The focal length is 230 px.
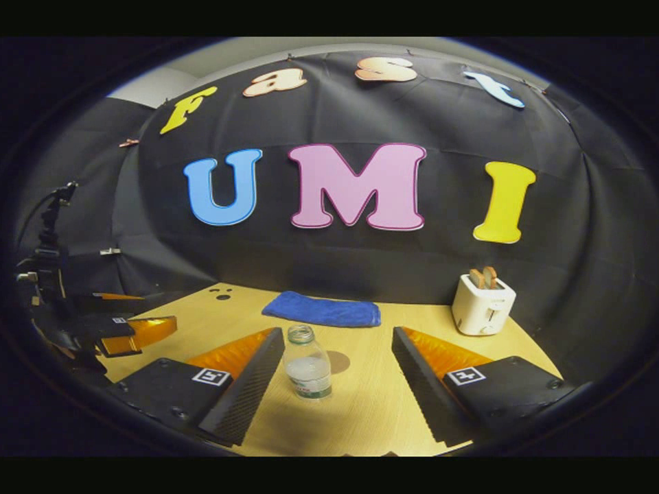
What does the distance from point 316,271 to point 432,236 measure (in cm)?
38.3

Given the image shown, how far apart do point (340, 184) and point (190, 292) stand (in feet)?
2.496

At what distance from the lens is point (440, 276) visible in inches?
23.83

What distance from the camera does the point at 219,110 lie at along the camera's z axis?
56.6cm

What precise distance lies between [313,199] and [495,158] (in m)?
0.557

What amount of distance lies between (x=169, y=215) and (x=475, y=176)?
106.5 centimetres

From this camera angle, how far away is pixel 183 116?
1.964ft

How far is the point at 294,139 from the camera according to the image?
567 mm

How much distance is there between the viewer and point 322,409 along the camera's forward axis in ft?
0.902

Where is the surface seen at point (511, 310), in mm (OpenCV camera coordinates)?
(657, 257, 547)

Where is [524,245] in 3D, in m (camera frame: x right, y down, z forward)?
(0.605, -0.009, 0.475)

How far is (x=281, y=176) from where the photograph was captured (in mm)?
615

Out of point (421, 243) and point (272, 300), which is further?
point (272, 300)

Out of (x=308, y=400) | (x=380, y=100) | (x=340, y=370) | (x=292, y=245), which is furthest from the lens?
(x=292, y=245)

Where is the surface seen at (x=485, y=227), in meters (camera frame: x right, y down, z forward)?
(0.448, -0.068, 0.507)

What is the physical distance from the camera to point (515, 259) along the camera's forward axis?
49.7 centimetres

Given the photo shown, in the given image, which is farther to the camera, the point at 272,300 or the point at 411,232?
the point at 272,300

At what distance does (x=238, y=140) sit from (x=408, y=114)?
20.94 inches

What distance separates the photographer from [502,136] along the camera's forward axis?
1.312 ft

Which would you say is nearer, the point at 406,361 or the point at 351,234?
the point at 406,361

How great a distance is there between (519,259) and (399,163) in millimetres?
507

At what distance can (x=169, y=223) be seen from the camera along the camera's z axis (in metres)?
0.676

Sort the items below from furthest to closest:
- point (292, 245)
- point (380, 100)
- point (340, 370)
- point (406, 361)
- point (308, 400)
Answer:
point (292, 245)
point (380, 100)
point (340, 370)
point (308, 400)
point (406, 361)
